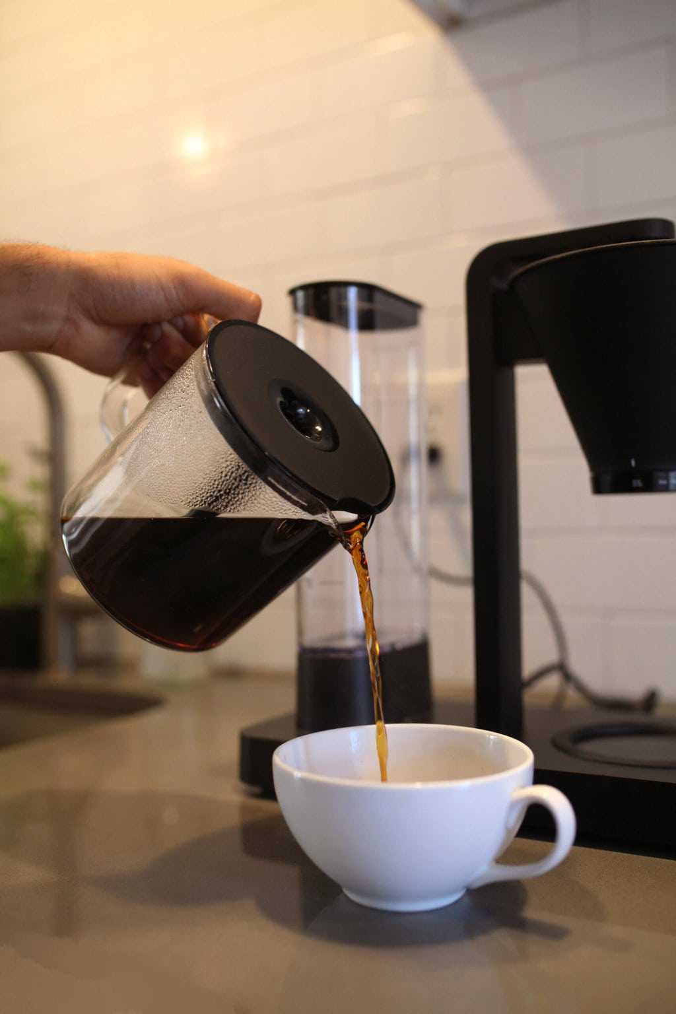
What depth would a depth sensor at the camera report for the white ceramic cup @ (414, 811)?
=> 56.0 centimetres
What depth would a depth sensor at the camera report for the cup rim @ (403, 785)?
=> 55.9 centimetres
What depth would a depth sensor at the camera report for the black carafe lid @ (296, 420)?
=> 63.7 centimetres
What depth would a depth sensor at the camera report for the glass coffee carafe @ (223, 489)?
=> 61.9 centimetres
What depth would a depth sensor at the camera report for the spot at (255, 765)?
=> 78.2 centimetres
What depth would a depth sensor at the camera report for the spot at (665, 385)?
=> 66.6 centimetres
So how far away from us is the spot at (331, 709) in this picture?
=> 78.9 centimetres
